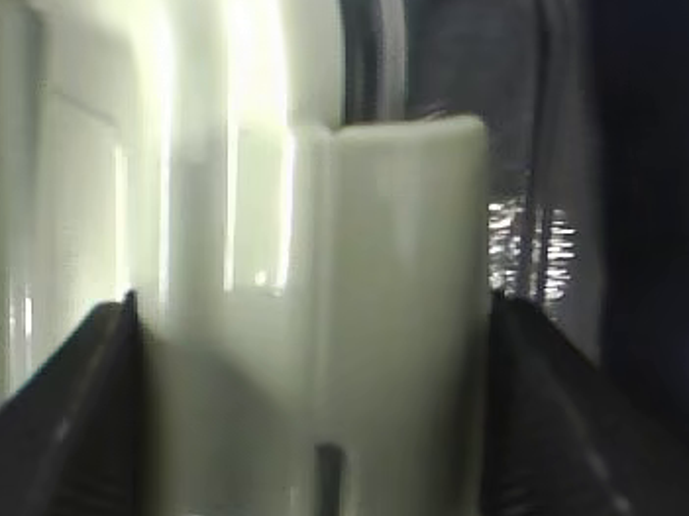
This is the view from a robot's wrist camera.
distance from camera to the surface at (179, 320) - 102 mm.
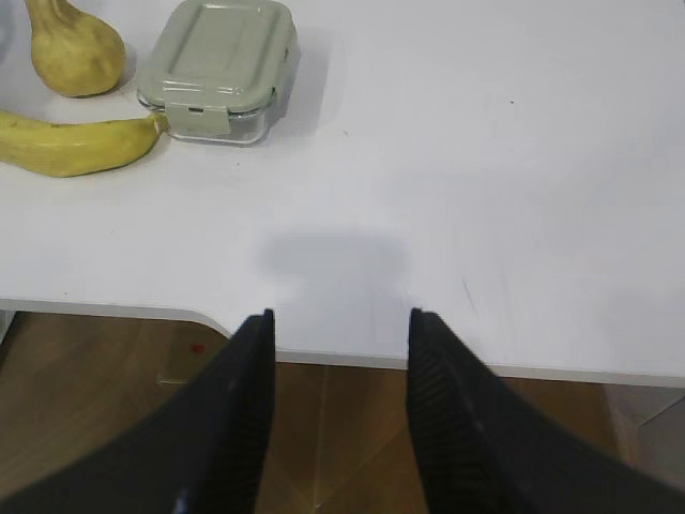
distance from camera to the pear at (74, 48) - 408 mm.
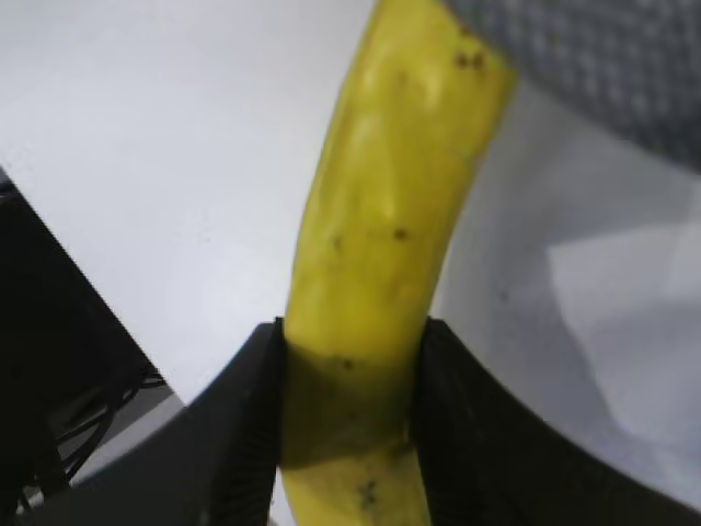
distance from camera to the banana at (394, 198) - 94 mm.
